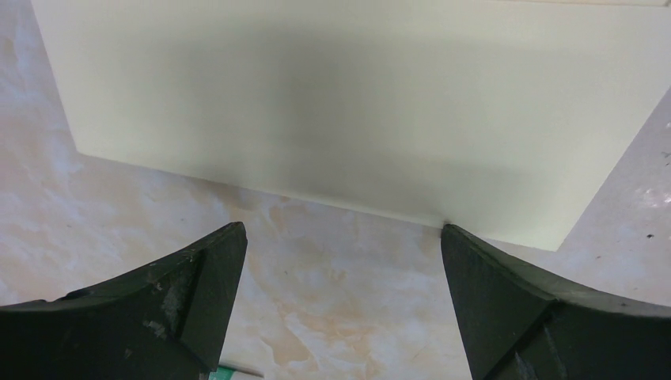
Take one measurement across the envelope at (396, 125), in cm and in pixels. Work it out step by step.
Actual span ≈ 22.7 cm
Edges: (69, 125), (642, 125)
Span in pixels = 642 − 69 = 573 px
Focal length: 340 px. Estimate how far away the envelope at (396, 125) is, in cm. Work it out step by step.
Distance from the camera = focal length × actual span ÷ span in pixels = 340 × 22.7 ÷ 573 = 13.5 cm
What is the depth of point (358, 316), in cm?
18.9
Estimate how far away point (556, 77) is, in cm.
11.0
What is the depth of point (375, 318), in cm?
18.9
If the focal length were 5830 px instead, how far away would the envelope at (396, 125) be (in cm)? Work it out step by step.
Distance from the camera = focal length × actual span ÷ span in pixels = 5830 × 22.7 ÷ 573 = 231.0 cm
